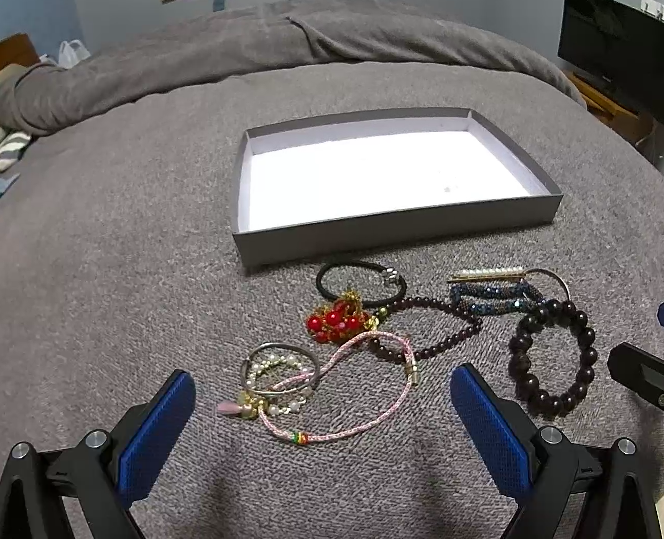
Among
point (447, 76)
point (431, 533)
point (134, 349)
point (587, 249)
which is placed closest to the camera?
point (431, 533)

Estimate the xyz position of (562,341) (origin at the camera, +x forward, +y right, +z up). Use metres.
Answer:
(0.181, 0.167, -0.050)

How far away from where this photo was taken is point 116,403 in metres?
0.164

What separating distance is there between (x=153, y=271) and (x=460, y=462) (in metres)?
0.273

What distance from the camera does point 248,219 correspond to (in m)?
0.269

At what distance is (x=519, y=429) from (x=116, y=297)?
291 mm

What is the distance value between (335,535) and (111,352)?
7.87 inches

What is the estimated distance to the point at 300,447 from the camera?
0.150 meters

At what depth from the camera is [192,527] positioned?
11.9cm

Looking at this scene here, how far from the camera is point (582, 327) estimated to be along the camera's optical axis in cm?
17.9

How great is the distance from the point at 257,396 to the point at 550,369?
0.192 meters

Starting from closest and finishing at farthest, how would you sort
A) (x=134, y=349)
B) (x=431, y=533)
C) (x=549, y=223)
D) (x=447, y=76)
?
1. (x=431, y=533)
2. (x=134, y=349)
3. (x=549, y=223)
4. (x=447, y=76)

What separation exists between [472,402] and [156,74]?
0.890m

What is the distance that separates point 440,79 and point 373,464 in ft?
2.194

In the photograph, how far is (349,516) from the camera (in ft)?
0.418

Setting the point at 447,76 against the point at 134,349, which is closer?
the point at 134,349

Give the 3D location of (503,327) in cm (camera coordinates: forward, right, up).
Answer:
(18.9, 11.6, -3.8)

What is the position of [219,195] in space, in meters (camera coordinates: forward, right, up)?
(0.312, -0.118, 0.079)

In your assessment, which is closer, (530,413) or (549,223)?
(530,413)

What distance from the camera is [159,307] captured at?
22.1 centimetres

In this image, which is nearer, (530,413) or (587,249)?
(530,413)

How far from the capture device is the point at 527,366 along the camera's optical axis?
16.2 cm

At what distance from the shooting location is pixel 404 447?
14.9cm
